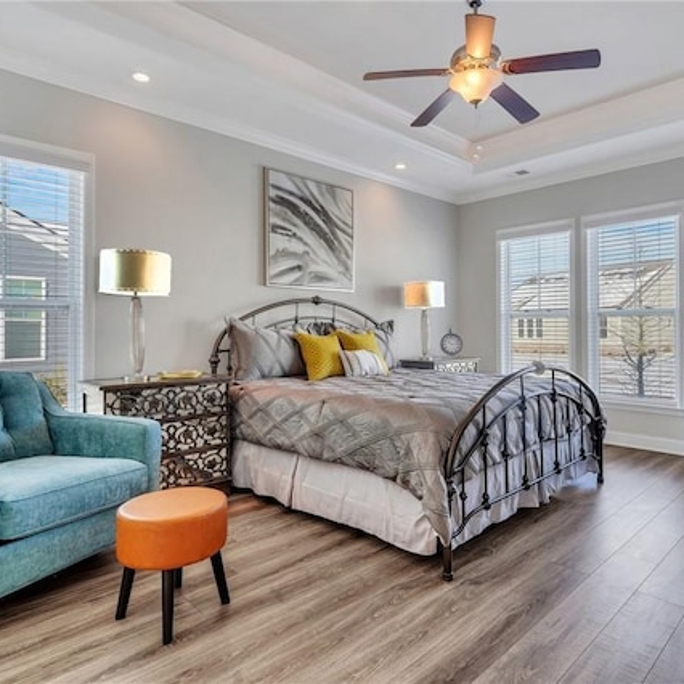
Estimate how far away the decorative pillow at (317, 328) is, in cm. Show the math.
Opposite edges: (293, 328), (336, 327)
Physical span ≈ 41.4 cm
Apparent span = √((336 − 293)² + (328 − 327)²) = 43 px
Focal length ≈ 500 px
Depth = focal length × physical span ÷ apparent span = 500 × 41.4 ÷ 43 = 481.4 cm
